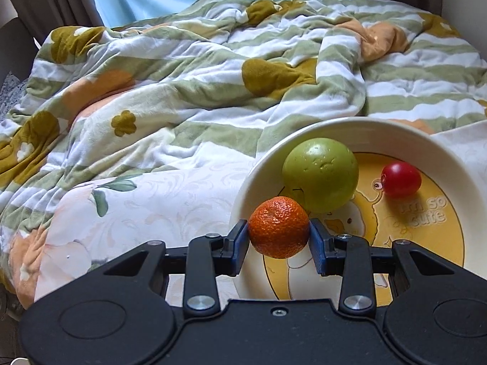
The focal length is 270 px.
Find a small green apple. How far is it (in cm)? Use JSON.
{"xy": [319, 171], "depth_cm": 17.2}
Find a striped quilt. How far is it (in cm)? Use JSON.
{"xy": [228, 74], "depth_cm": 56.4}
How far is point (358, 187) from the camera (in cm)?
21.2
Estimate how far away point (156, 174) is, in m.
0.263
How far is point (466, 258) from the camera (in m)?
0.156
